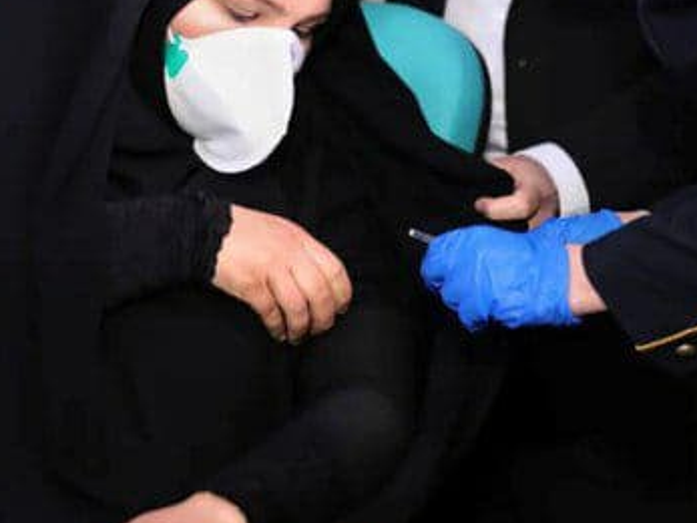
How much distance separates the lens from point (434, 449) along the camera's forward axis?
1.83 meters

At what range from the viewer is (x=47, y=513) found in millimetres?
1747

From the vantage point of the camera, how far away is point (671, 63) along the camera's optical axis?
1742mm

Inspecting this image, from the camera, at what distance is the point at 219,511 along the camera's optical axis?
160 cm

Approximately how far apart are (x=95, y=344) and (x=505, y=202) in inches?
16.8

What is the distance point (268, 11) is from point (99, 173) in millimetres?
225

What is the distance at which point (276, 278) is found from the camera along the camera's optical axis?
70.0 inches

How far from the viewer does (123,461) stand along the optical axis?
179cm

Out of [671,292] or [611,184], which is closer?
[671,292]

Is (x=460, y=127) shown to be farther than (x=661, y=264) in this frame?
Yes

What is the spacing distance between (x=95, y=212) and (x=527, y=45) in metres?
0.51

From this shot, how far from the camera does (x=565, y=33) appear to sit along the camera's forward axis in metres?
1.99

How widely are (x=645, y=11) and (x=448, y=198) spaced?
273mm

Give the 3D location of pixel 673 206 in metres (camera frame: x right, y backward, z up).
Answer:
(0.29, -1.67, 0.05)

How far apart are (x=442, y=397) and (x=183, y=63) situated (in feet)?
1.34

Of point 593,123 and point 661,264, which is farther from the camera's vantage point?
point 593,123

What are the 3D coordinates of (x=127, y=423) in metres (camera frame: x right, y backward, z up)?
(-0.21, -1.81, -0.15)

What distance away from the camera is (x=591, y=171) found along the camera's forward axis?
1.96m

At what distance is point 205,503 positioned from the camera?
1603mm

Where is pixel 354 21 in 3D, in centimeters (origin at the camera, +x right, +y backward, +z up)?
(1, -190, 24)

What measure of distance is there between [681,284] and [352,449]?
33 centimetres
